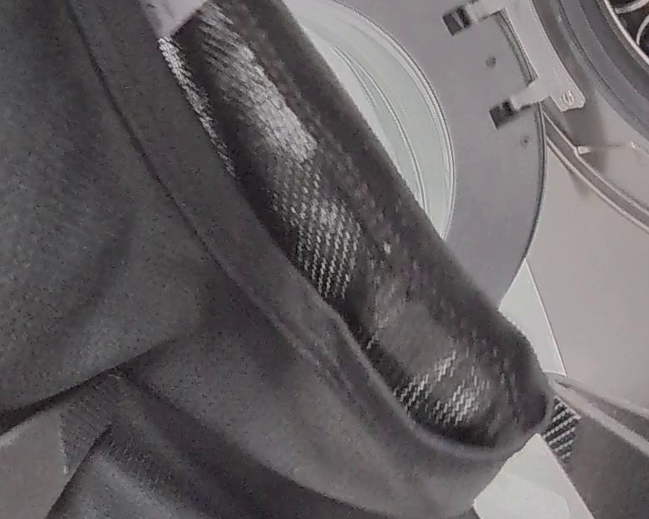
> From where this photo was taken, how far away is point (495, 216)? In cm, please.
32.4 cm
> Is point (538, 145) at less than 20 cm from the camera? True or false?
false
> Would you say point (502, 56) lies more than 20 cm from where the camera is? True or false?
true
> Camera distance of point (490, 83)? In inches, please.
11.2 in
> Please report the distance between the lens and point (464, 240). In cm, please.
33.4 cm
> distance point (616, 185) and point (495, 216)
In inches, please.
4.5 in
